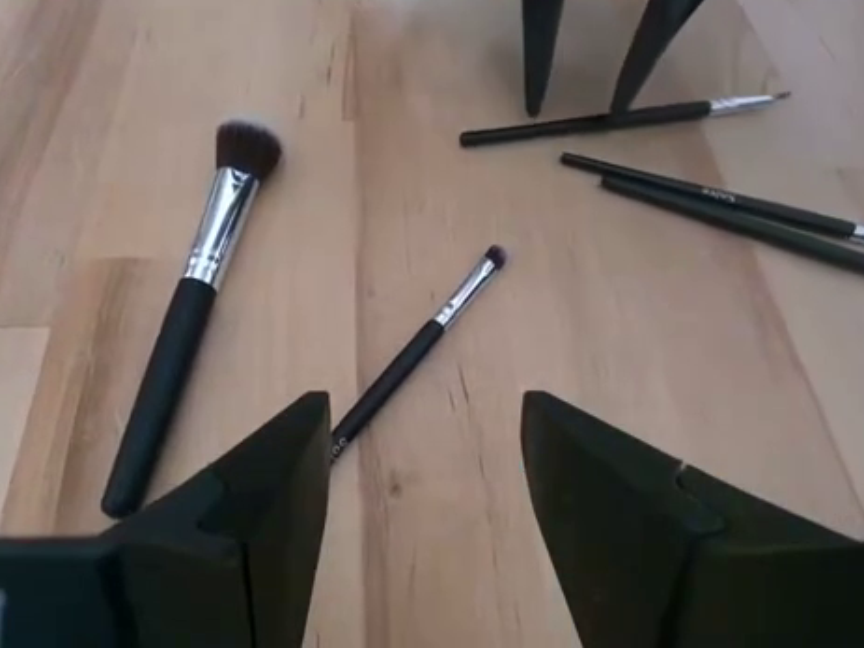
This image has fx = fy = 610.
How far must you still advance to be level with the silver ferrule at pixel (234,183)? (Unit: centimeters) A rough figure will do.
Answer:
around 11 centimeters
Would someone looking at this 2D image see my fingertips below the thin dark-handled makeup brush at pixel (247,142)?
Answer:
yes
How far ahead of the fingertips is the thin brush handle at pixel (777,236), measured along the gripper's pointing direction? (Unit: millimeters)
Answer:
around 108 millimeters
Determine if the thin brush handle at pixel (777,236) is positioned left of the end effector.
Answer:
no
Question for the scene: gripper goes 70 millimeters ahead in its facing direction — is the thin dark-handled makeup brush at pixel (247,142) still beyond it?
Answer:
yes
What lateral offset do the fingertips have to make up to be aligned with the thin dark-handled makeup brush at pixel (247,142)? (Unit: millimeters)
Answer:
55 millimeters left
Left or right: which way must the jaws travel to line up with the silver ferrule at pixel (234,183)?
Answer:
left
